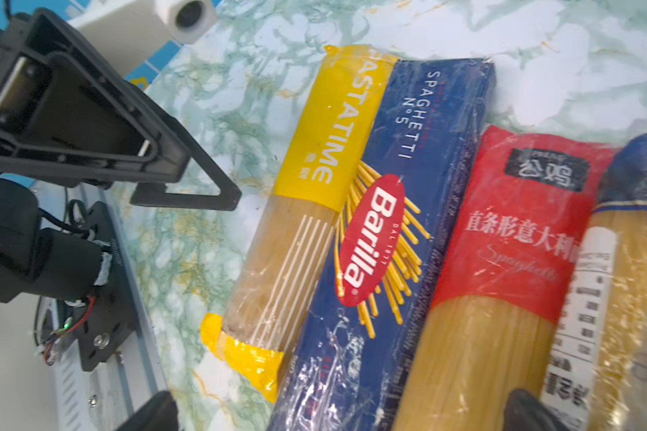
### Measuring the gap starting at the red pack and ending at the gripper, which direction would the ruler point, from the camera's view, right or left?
left

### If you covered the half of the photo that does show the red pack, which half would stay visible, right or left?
left

